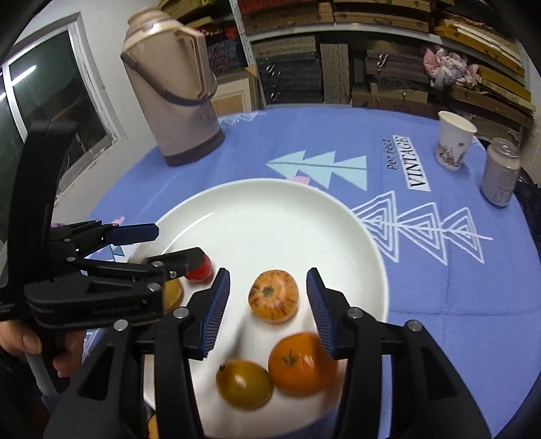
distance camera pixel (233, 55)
It's about 1.031 m away.

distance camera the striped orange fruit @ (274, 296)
It's about 0.143 m away.

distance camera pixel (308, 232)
It's about 0.208 m away.

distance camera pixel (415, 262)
It's about 0.166 m away.

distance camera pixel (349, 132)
It's about 0.359 m away.

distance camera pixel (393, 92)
It's about 0.832 m away.

